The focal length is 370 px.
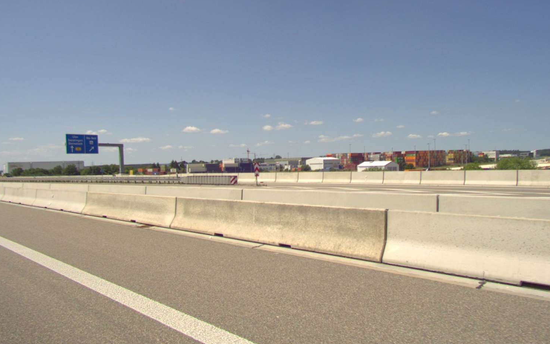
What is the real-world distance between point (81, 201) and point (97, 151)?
235 feet

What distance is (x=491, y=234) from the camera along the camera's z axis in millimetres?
4945

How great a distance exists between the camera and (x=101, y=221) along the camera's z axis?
11844 millimetres

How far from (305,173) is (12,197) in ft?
88.0

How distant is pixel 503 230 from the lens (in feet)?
16.0

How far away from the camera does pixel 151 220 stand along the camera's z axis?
34.2ft

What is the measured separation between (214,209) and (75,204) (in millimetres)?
8519

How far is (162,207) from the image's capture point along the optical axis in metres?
10.3

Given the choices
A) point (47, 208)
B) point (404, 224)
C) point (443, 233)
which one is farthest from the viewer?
point (47, 208)

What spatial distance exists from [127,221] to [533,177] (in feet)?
86.9

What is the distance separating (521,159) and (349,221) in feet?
231

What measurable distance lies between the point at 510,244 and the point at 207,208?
20.6ft

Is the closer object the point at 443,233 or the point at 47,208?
the point at 443,233

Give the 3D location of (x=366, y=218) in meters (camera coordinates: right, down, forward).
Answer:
(1.52, 0.75, 6.16)

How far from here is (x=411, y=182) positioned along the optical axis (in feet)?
104

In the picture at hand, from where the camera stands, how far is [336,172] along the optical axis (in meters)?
39.4

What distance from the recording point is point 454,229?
523cm

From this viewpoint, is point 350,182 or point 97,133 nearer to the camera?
point 350,182

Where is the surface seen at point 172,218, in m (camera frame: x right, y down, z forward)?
(-2.75, 1.22, 9.91)

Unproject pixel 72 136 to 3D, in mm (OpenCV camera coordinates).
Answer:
(-41176, -6984, 75290)

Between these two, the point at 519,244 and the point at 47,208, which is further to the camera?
the point at 47,208

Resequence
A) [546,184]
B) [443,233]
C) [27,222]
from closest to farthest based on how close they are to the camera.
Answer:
[443,233] → [27,222] → [546,184]

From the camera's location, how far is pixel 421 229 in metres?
5.57
